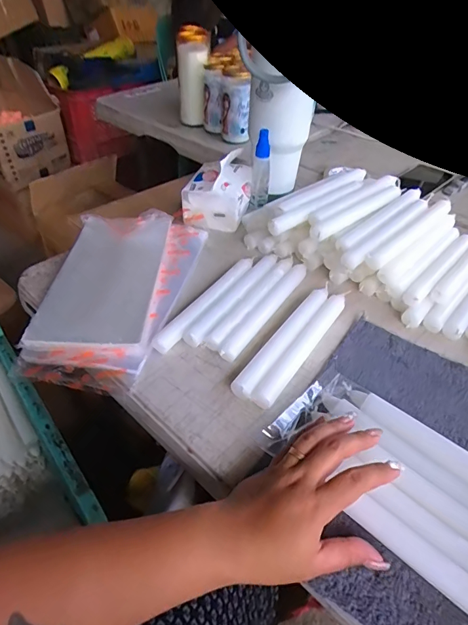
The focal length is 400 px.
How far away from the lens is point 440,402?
16.13 inches

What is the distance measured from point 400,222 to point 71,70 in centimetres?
176.4

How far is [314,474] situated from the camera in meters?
0.294

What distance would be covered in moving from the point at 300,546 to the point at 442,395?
23.3 centimetres

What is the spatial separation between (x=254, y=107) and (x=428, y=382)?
46.5 cm

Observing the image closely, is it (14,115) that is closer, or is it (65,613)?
(65,613)

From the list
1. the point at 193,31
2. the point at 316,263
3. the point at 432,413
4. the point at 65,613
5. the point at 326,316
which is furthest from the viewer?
the point at 193,31

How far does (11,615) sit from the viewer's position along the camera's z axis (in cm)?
24.6

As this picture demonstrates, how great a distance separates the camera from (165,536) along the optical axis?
28.4cm

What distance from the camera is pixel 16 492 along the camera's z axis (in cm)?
66.9

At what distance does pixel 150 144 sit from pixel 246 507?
1.208 meters

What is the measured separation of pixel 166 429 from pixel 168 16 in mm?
1708

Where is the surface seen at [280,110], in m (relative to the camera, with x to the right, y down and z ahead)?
(0.069, -0.302, 0.597)

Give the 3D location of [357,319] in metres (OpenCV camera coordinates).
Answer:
(0.154, 0.009, 0.497)

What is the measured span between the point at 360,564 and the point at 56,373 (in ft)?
1.139

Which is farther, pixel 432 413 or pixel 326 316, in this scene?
pixel 326 316

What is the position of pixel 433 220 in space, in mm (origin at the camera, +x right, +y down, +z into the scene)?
(282, -130, 564)

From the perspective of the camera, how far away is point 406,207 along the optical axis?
0.571 m

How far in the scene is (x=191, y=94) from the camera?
3.059 ft

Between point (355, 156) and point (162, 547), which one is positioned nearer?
point (162, 547)

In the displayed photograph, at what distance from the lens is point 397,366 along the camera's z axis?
44.3cm

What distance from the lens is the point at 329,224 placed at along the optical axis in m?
0.527

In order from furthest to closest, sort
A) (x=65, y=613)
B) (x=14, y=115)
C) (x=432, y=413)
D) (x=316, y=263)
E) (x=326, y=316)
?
(x=14, y=115)
(x=316, y=263)
(x=326, y=316)
(x=432, y=413)
(x=65, y=613)
